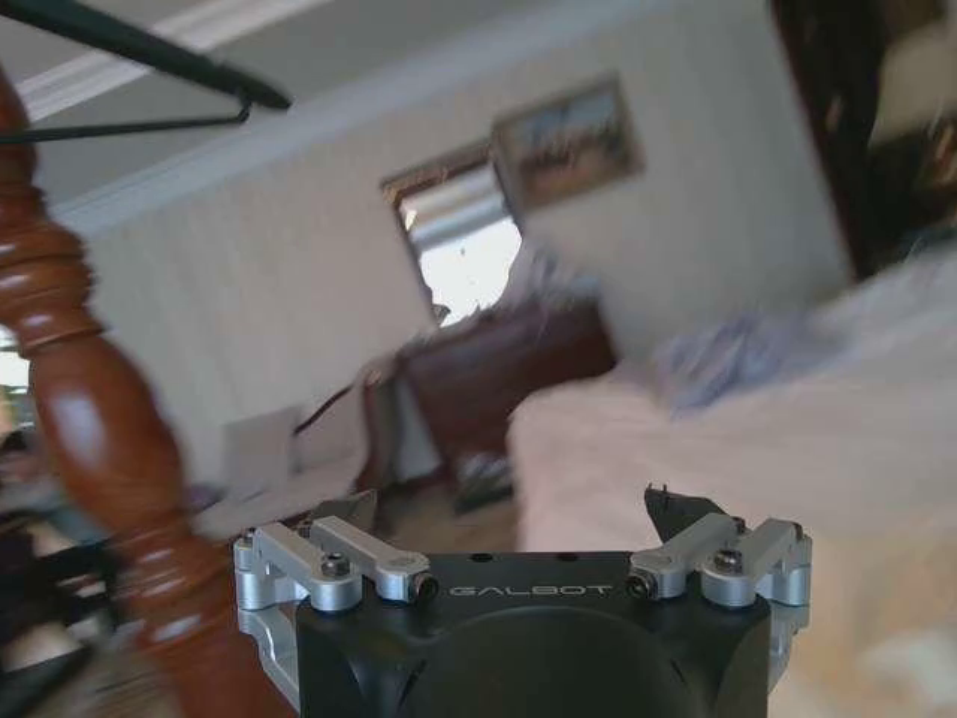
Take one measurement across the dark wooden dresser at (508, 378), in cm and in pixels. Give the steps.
True size ≈ 108.8 cm
Edge pixels: (423, 412), (608, 339)
Size in pixels = √((608 - 423)² + (412 - 339)²) = 199 px
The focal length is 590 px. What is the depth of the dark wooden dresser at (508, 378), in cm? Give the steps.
Distance = focal length · true size / size in pixels = 590 · 108.8 / 199 = 322.6 cm
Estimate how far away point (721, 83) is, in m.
3.506
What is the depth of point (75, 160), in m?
3.177
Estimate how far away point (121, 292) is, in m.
3.735
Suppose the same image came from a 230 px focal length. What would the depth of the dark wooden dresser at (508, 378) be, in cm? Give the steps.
Distance = focal length · true size / size in pixels = 230 · 108.8 / 199 = 125.7 cm
